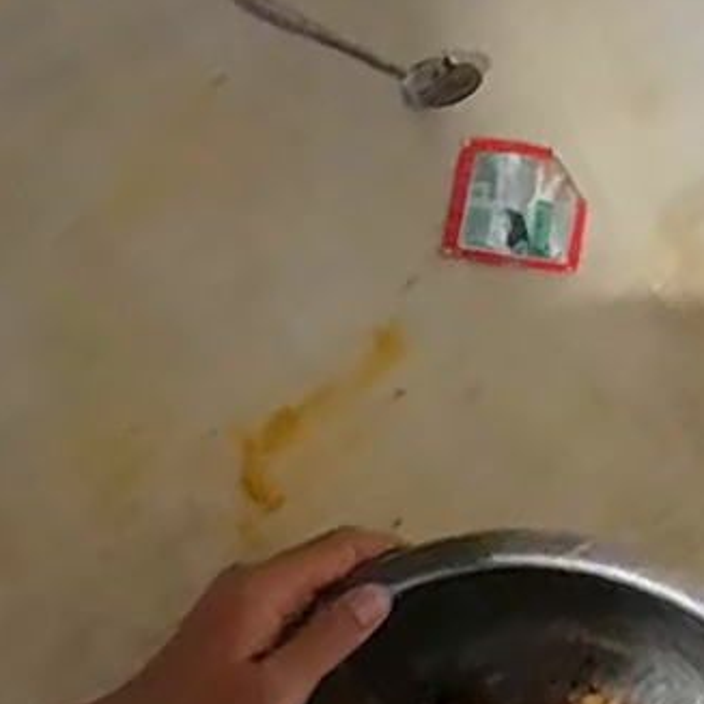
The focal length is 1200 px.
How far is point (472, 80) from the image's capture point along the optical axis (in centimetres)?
71.8

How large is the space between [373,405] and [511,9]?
0.270m

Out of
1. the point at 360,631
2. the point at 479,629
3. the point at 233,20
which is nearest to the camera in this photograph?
the point at 360,631

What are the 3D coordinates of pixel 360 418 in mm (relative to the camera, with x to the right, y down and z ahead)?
(5, 38, 685)

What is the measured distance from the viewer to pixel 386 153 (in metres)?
0.719

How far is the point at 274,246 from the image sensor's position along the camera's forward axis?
70.8cm

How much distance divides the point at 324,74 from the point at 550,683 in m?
0.392

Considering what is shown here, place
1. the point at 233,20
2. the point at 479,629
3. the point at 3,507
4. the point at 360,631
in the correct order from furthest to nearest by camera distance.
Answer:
the point at 233,20 → the point at 3,507 → the point at 479,629 → the point at 360,631

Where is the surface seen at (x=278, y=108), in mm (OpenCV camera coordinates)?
(-44, -147, 737)

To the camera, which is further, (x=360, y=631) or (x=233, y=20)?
(x=233, y=20)

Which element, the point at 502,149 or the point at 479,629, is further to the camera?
the point at 502,149

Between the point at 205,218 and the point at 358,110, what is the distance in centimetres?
11.3

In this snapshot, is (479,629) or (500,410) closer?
(479,629)

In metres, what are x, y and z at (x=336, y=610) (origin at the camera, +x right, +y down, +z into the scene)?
(-0.006, 0.102, 0.476)

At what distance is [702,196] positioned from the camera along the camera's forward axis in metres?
0.721

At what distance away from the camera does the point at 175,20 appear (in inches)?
29.82

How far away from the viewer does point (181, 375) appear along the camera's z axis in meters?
0.690

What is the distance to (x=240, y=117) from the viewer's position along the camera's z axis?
2.420ft

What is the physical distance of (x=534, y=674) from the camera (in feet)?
1.797

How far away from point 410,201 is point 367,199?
0.025 meters

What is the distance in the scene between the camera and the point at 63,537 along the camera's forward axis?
2.200 ft

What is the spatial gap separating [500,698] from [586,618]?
5.4 centimetres

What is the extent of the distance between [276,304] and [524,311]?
0.470 feet
